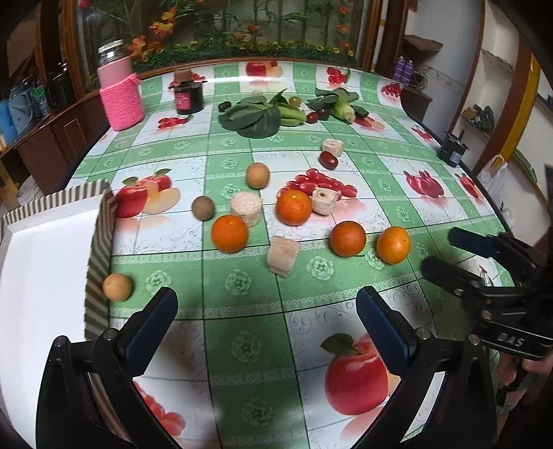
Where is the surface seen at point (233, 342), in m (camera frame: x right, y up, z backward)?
(-0.022, -0.079, -0.130)

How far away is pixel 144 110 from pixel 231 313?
0.472m

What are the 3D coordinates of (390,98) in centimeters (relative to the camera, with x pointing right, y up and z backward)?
(36.7, 37.8, -47.0)

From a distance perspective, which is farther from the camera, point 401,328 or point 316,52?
point 316,52

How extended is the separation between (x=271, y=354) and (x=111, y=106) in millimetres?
446

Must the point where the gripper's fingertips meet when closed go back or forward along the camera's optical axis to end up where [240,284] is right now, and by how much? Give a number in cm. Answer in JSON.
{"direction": "forward", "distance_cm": 2.8}

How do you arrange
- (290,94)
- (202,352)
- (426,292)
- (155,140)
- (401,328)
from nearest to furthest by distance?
(401,328) < (202,352) < (426,292) < (155,140) < (290,94)

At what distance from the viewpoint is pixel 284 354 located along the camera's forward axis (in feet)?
0.411

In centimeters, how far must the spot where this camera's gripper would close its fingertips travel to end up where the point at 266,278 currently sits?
3.3

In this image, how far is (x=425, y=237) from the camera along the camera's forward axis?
0.197 metres

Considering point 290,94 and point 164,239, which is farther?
point 290,94

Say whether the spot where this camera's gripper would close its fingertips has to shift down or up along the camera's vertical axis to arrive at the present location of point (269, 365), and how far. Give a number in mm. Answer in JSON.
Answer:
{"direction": "down", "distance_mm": 58}

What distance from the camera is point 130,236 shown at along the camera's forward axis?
17.7cm

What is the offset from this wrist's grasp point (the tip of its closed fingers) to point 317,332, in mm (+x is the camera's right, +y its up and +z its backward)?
(37, -41, -6)

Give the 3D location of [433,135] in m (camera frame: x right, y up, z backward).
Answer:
(0.444, 0.243, -0.398)

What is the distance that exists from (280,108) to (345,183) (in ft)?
0.546

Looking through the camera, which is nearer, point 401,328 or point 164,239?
point 401,328

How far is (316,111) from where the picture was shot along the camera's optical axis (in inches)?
13.44

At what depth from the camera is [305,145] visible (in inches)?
11.12

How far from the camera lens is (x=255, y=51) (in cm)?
88.8

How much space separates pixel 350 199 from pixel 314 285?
0.111m

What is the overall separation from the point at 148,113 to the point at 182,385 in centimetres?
47.7

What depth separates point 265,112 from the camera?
0.285 m

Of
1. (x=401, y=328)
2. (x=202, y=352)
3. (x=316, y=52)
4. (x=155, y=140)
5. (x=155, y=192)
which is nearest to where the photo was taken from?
(x=401, y=328)

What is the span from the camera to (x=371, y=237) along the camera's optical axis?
0.631ft

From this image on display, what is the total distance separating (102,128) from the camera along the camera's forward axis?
32.4cm

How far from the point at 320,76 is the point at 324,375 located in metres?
0.590
